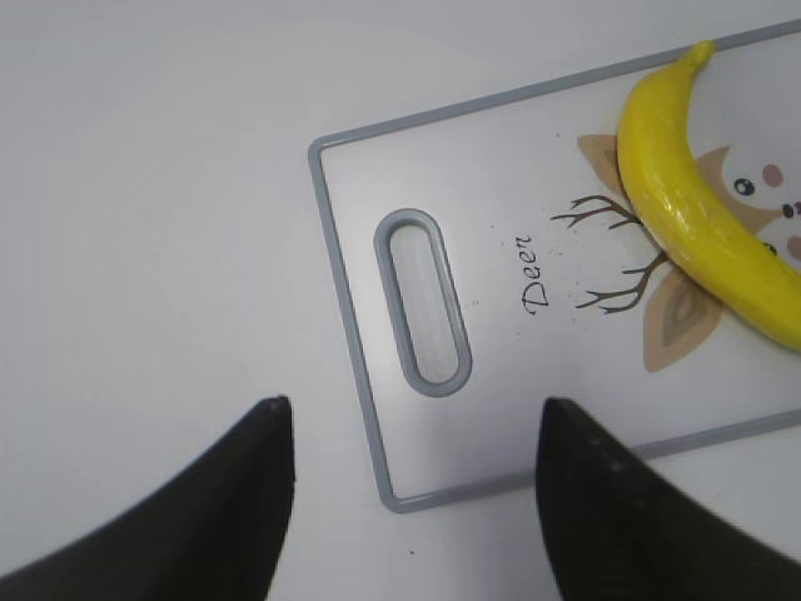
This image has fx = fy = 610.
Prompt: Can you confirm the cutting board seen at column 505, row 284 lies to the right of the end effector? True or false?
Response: true

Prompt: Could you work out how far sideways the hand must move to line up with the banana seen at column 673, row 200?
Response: Just about 13.6 cm right.

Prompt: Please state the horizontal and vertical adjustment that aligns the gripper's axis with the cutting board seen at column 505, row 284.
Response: Shift 5.5 cm right and 5.5 cm down.

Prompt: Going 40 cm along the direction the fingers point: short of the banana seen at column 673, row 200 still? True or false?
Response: false

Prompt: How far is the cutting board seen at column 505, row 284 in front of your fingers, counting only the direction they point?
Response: 23.3 cm.

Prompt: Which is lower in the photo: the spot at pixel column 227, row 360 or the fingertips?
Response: The fingertips are lower in the photo.

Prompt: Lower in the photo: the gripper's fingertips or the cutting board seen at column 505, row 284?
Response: In the photo, the gripper's fingertips appear lower than the cutting board seen at column 505, row 284.

